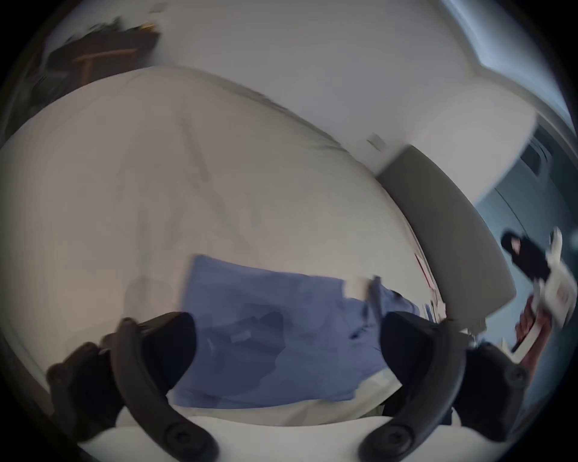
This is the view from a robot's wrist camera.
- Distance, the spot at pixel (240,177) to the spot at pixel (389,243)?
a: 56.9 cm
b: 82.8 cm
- a
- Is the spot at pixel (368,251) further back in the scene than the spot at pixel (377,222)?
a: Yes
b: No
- b
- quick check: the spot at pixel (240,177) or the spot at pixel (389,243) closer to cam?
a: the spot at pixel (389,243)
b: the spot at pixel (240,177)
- b
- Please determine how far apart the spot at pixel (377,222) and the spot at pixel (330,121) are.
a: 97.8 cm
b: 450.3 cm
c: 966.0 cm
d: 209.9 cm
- a
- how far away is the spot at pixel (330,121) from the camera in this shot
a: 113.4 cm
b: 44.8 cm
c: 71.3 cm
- a
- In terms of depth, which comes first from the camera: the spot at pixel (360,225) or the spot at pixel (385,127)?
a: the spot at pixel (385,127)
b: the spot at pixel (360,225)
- b
